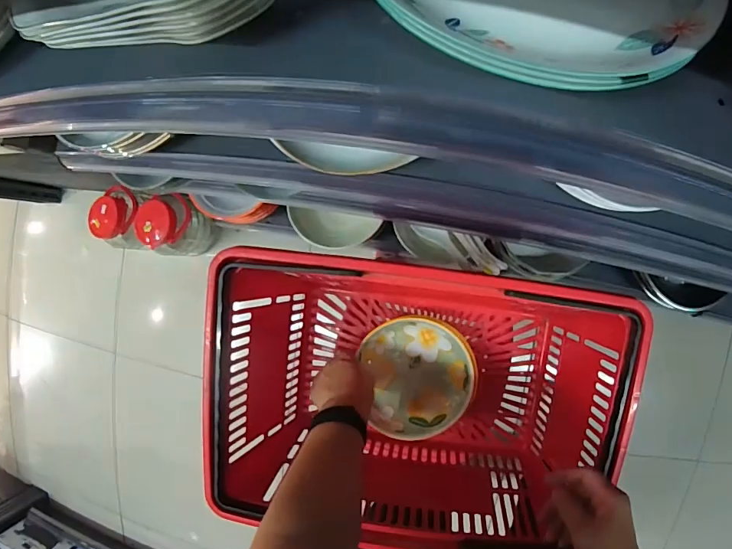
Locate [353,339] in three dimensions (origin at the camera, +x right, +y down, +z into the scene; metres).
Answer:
(-0.020, 0.103, 0.746)

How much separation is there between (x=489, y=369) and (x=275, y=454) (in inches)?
13.95

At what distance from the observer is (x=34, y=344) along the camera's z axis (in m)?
1.48

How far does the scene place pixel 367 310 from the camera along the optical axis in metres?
0.73

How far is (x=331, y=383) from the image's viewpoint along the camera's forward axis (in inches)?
22.23

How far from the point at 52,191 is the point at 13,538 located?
129.1 cm

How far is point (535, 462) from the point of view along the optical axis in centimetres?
65.3

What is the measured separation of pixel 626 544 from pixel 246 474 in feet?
1.47

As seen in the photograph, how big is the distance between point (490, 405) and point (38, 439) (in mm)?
1785

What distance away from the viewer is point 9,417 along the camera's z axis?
1.55 metres

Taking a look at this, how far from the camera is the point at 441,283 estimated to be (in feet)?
1.54

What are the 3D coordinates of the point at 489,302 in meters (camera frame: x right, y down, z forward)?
(0.189, 0.041, 0.702)

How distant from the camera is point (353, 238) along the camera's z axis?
0.99 meters

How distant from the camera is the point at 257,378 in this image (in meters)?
0.58

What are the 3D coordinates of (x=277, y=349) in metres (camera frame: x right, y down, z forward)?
(-0.124, 0.103, 0.645)

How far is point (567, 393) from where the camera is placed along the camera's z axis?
56.8cm

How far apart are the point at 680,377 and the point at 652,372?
99 mm

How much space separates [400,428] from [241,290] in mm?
312
